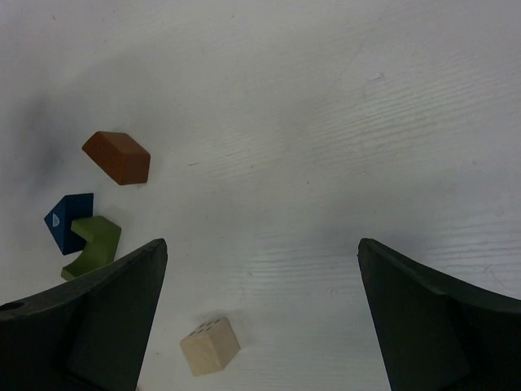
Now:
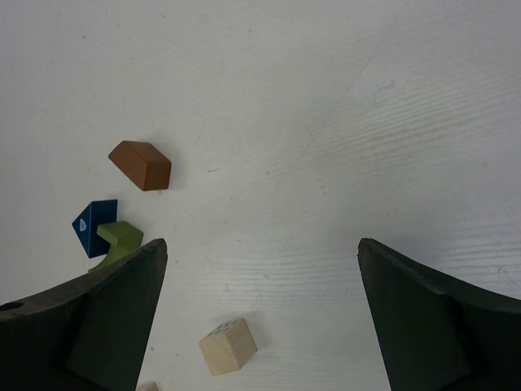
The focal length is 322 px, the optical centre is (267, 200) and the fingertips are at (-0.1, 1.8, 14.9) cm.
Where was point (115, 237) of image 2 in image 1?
[91, 233]
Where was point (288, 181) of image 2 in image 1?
[273, 176]
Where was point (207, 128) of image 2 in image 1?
[187, 119]
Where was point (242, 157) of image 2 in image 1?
[224, 150]
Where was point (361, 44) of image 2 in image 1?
[350, 33]
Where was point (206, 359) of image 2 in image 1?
[188, 359]
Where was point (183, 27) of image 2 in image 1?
[161, 9]
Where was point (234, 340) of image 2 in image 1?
[216, 339]
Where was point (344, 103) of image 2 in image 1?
[332, 95]
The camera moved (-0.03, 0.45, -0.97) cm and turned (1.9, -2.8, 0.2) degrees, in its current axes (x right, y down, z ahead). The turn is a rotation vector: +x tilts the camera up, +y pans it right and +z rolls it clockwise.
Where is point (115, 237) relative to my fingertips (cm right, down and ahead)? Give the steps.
Same point in image 1: (91, 233)
Lens distortion: small
With the camera's turn undone = (91, 233) rotated by (-1.9, 2.8, -0.2) degrees = (110, 243)
Parallax in y = 243 - 237 = 6 px, too small to triangulate
Depth ≈ 28.6 cm
Right of the camera = (x - centre x) · depth / focal length = (115 - 267) · 28.6 / 322 = -13.5 cm
Down from the camera = (y - centre y) · depth / focal length = (237 - 200) · 28.6 / 322 = 3.3 cm
From the fingertips = (right, down, depth) - fingertips = (-13.5, 3.3, 28.6) - (-0.1, 1.8, 14.9) = (-13.4, 1.5, 13.7) cm
Between the fingers? no
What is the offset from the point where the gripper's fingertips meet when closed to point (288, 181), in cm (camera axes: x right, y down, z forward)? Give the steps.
Same point in image 1: (273, 176)
Lens distortion: small
With the camera's turn undone = (273, 176) rotated by (-1.9, 2.8, -0.2) degrees = (289, 187)
Parallax in y = 187 - 181 = 6 px, too small to triangulate
Depth ≈ 23.9 cm
Right of the camera = (x - centre x) · depth / focal length = (288 - 267) · 23.9 / 322 = 1.6 cm
Down from the camera = (y - centre y) · depth / focal length = (181 - 200) · 23.9 / 322 = -1.4 cm
From the fingertips = (right, down, depth) - fingertips = (1.6, -1.4, 23.9) - (-0.1, 1.8, 14.9) = (1.7, -3.2, 9.0) cm
Between the fingers? no
